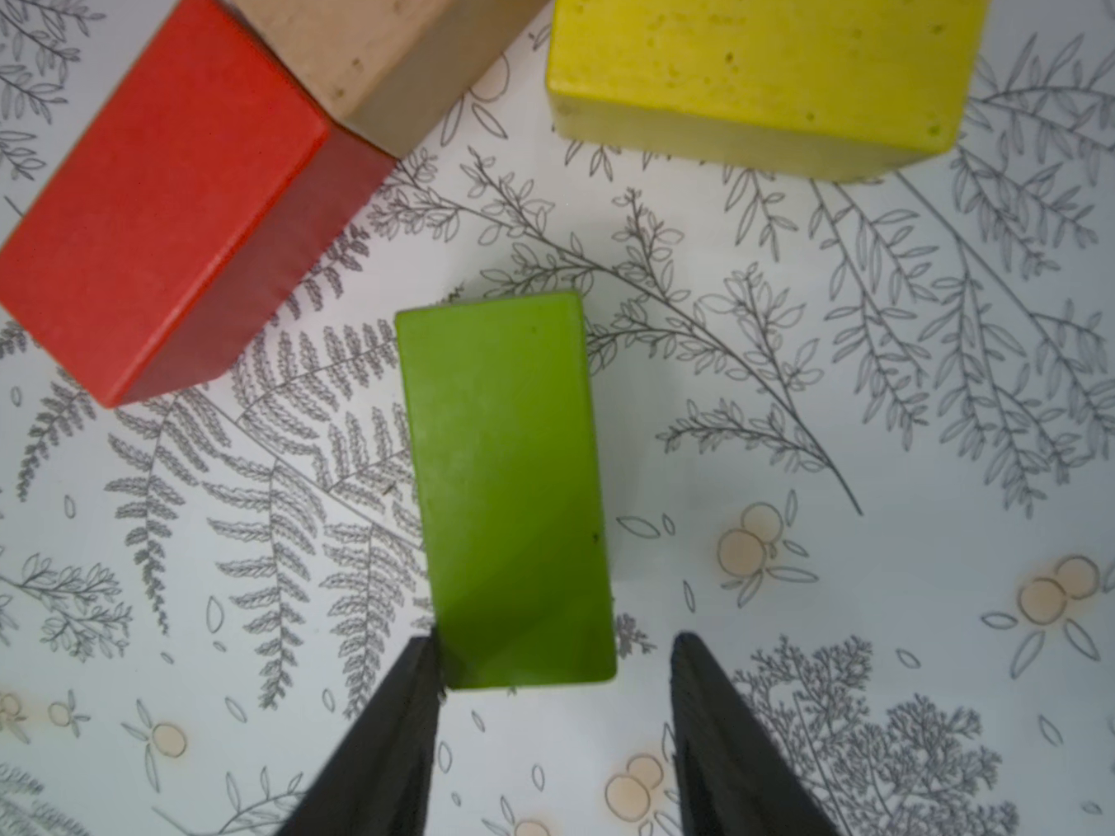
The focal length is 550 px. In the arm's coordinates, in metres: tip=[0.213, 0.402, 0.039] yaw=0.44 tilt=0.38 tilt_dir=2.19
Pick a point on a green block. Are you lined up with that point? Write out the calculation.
Green block: at (505, 483)
Going straight down, the gripper lands at: (550, 664)
Offset right in the picture ≈ -0.008 m
Offset up in the picture ≈ 0.030 m
Picture right, in the arm's axes = (cos(yaw), sin(yaw)) = (cos(0.44), sin(0.44)) = (0.905, 0.426)
Picture up, in the arm's axes = (-sin(yaw), cos(yaw)) = (-0.426, 0.905)
Move = offset right × picture right + offset up × picture up = -0.008 × (0.905, 0.426) + 0.030 × (-0.426, 0.905) = (-0.020, 0.024) m
Target = tip + move = (0.213, 0.402) + (-0.020, 0.024) = (0.193, 0.426) m
Distance to move = √((-0.020)² + 0.024²) = 0.031 m
Lined up (within 0.02 m)? 0.031 ≥ 0.02, so no
